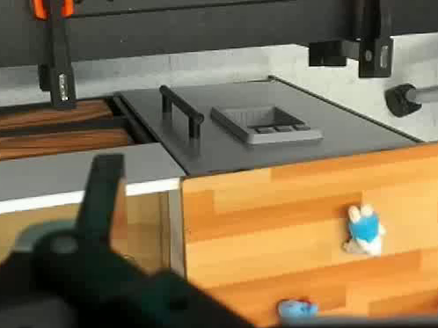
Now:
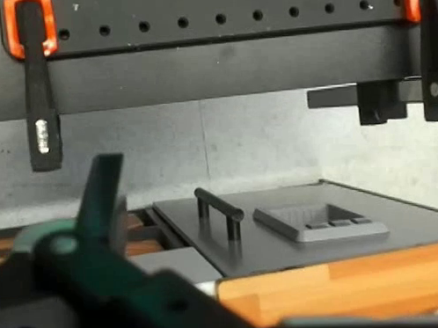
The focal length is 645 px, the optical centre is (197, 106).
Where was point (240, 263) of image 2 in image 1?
[198, 156]
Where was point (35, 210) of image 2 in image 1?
[11, 92]
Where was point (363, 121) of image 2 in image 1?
[310, 61]
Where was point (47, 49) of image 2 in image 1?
[65, 13]
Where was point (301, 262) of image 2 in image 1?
[250, 165]
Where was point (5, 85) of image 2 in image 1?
[28, 36]
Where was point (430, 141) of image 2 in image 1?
hidden
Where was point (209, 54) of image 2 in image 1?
[193, 16]
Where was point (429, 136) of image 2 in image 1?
hidden
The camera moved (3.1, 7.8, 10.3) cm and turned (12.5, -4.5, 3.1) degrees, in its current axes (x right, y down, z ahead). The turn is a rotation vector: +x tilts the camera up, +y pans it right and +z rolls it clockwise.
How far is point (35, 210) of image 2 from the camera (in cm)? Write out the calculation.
Same point in image 1: (11, 92)
Lens distortion: small
Without the rotation = (11, 92) rotated by (-12.5, 4.5, -3.1) degrees = (65, 242)
Parallax in y = 242 - 210 = 32 px
Pixels from centre = 242 - 106 = 136 px
Depth = (focal length * move down - pixels from centre * move ahead) / parallax = (645 * 7.8 - 136 * 10.3) / 32 = (5031 - 1400.8) / 32 = 3630.2 / 32 = 113.4 cm
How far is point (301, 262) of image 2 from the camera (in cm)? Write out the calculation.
Same point in image 1: (250, 165)
Lens distortion: small
Without the rotation = (250, 165) rotated by (-12.5, 4.5, -3.1) degrees = (312, 309)
Parallax in y = 309 - 262 = 47 px
Pixels from centre = 309 - 106 = 203 px
Depth = (focal length * move down - pixels from centre * move ahead) / parallax = (645 * 7.8 - 203 * 10.3) / 47 = (5031 - 2090.9) / 47 = 2940.1 / 47 = 62.6 cm
